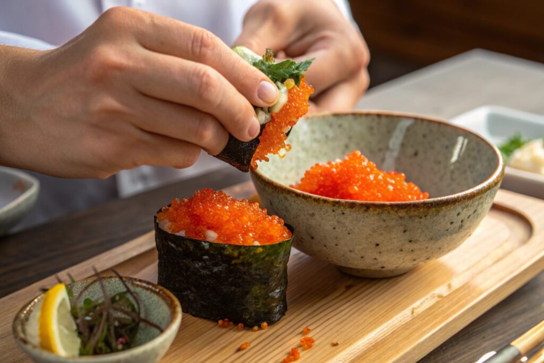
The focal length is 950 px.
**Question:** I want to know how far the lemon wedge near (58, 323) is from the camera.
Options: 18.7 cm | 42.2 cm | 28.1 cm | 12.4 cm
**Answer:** 42.2 cm

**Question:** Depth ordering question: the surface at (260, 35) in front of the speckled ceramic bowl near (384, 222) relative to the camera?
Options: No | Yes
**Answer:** No

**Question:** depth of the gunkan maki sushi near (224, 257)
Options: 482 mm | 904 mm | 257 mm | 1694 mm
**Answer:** 482 mm

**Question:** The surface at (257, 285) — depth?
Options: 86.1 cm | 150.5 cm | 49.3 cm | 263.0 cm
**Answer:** 49.3 cm

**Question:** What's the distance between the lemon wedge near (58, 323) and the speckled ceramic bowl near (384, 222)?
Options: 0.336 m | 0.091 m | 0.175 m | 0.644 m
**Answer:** 0.175 m

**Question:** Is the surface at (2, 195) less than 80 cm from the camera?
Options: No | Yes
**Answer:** Yes

